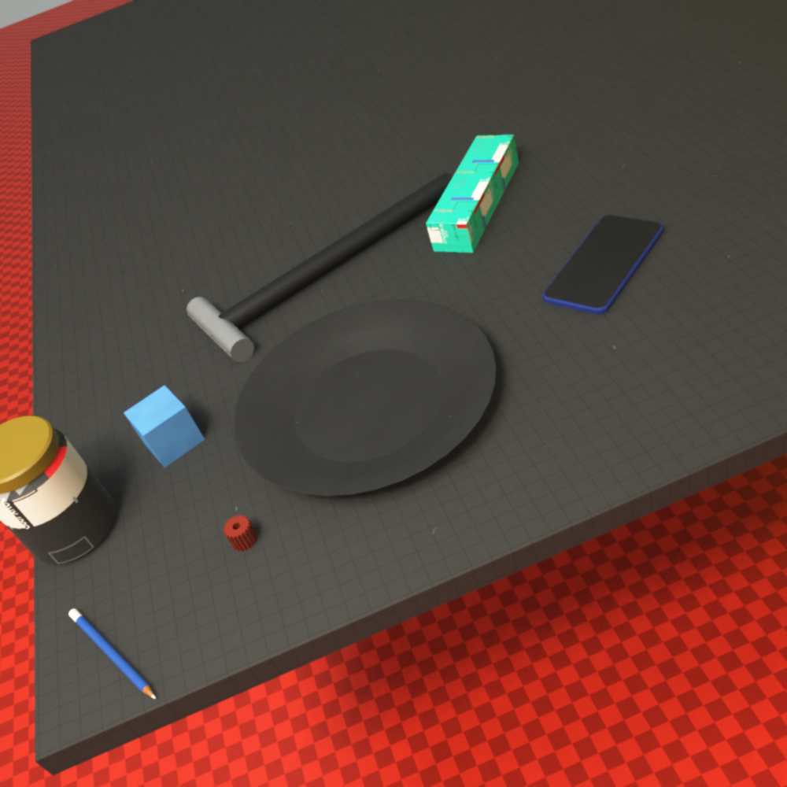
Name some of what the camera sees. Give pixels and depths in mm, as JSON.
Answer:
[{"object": "block", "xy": [164, 426], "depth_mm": 815}, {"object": "phone", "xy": [603, 264], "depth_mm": 869}]

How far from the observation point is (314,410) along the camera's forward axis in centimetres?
83.3

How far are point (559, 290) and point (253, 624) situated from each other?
16.67 inches

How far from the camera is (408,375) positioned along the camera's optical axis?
833mm

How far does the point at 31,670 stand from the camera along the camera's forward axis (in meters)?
1.598

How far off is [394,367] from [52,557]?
349 mm

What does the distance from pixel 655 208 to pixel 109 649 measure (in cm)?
67.2

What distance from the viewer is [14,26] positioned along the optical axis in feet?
14.679

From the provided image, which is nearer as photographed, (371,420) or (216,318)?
(371,420)

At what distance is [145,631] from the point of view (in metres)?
0.706

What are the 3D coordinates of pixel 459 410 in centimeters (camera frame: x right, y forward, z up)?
(5.7, 77.3, -1.5)

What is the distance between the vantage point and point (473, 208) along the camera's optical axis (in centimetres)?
94.0

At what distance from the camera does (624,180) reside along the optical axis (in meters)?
0.973

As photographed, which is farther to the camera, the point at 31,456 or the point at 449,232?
the point at 449,232

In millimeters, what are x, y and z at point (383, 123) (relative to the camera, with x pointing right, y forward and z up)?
(-13, 1211, 369)

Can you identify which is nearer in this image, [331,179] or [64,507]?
[64,507]

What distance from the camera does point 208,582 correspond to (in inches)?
28.55

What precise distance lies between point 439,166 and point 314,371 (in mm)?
367
